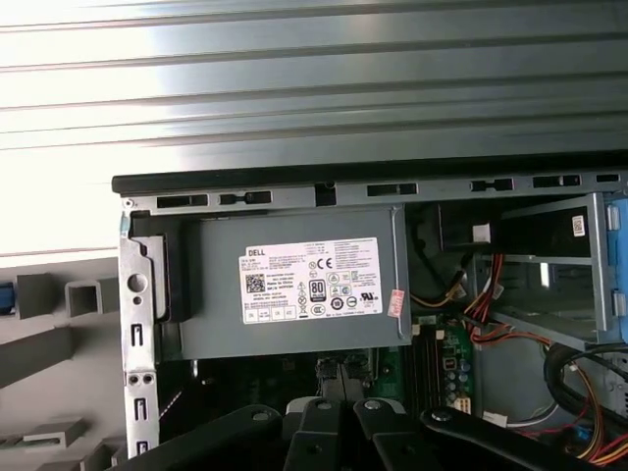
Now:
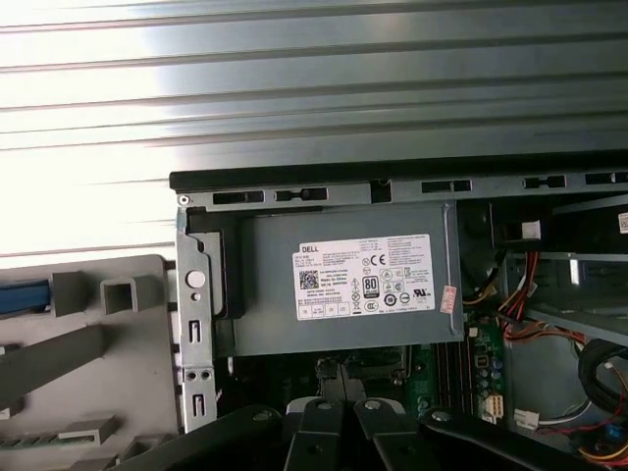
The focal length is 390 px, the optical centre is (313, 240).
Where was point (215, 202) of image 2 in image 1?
[159, 206]
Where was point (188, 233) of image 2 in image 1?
[131, 236]
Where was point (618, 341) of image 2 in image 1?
[574, 346]
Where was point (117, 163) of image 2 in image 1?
[86, 165]
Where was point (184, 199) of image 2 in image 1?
[129, 203]
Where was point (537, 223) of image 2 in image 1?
[487, 226]
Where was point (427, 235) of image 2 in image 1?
[374, 239]
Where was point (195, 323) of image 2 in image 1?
[138, 327]
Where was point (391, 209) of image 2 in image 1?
[337, 212]
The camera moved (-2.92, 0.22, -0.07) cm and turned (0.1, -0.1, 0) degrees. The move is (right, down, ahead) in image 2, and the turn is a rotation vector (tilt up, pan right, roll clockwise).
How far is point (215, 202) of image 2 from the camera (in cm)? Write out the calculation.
In image 1: (159, 206)
Lens distortion: small
Without the rotation = (159, 206) rotated by (-0.1, 0.1, 0) degrees = (160, 207)
Shift in x = 160 - 215 = -55 px
Pixels from centre = 160 - 313 = -153 px
Depth = (focal length · move right - pixels from centre · move ahead) / shift = (390 · (-2.92) - (-153) · (-0.07)) / (-55) = (-1138.8 - 10.71) / (-55) = -1149.51 / (-55) = 20.9 cm
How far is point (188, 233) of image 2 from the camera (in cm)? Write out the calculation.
In image 1: (131, 236)
Lens distortion: small
Without the rotation = (131, 236) rotated by (-0.1, 0.1, 0) degrees = (132, 237)
Shift in x = 132 - 188 = -56 px
Pixels from centre = 132 - 313 = -181 px
Depth = (focal length · move right - pixels from centre · move ahead) / shift = (390 · (-2.92) - (-181) · (-0.07)) / (-56) = (-1138.8 - 12.67) / (-56) = -1151.47 / (-56) = 20.6 cm
